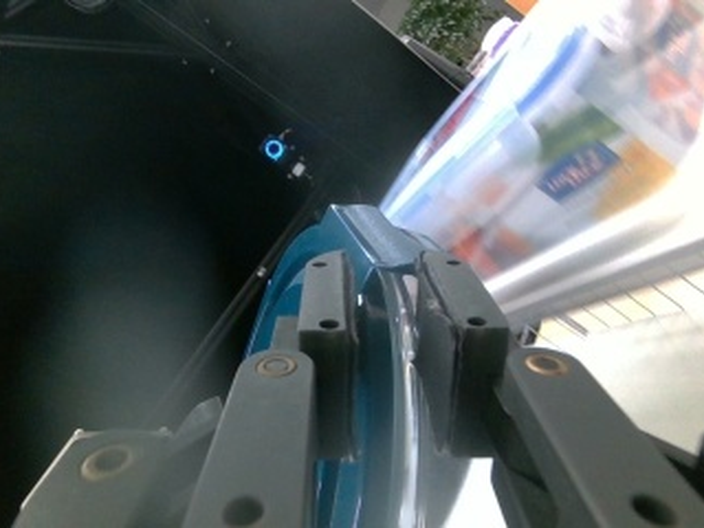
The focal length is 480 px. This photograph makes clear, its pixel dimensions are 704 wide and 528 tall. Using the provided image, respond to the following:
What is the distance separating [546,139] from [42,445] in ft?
4.099

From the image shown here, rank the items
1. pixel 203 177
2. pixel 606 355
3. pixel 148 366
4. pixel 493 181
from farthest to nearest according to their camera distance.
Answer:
pixel 203 177 > pixel 148 366 > pixel 606 355 > pixel 493 181

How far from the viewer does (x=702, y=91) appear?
173mm

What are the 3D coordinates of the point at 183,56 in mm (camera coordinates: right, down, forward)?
(-533, -658, 1492)

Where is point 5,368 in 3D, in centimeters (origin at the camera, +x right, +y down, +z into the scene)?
(-81.0, 24.4, 109.0)

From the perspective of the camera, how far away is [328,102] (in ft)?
4.696

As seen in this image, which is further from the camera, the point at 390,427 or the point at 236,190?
the point at 236,190

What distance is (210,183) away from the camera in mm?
1453

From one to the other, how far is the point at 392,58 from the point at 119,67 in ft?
2.734

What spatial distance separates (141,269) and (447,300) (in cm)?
134.1

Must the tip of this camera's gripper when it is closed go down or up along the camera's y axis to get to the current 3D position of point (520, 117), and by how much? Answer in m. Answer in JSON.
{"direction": "up", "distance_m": 0.056}

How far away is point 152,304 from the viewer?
4.116ft

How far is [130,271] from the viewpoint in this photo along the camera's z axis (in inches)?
50.20

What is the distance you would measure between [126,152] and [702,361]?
1443 millimetres

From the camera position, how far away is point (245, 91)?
1.519 metres

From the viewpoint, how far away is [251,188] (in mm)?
1493

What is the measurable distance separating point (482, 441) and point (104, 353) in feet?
4.177

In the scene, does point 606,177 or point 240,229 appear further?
point 240,229

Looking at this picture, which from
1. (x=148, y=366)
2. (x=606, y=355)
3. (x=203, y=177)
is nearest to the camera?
(x=606, y=355)

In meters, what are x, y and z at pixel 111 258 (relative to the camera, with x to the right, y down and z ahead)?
(-0.652, -0.015, 1.274)

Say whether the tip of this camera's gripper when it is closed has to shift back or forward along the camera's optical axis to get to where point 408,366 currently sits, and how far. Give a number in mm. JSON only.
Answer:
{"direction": "back", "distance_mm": 19}

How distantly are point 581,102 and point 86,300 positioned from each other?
1.305 metres

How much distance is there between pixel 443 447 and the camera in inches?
3.26

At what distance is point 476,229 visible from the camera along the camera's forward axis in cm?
22.3

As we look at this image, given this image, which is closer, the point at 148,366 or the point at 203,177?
the point at 148,366

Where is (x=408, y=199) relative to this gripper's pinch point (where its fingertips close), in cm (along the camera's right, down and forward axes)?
(2.1, -3.8, 12.4)

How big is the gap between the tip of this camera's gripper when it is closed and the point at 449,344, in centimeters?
3.6
